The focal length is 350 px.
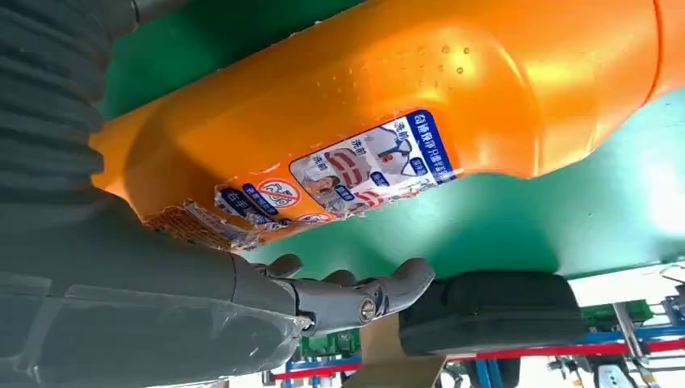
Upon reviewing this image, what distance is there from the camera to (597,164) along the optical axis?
22.7cm

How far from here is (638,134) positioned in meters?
0.200

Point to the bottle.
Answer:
(388, 104)

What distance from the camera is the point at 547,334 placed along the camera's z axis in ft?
1.565

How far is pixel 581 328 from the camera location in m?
0.475

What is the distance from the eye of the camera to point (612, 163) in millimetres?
226
